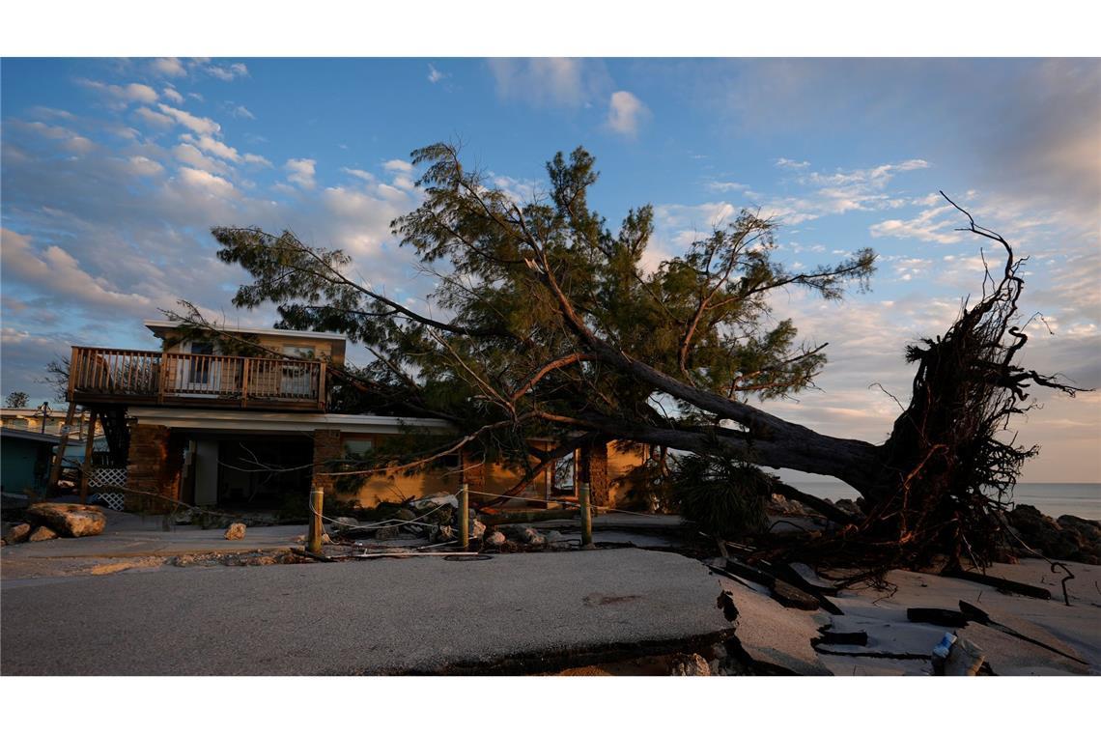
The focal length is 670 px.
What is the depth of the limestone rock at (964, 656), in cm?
478.1
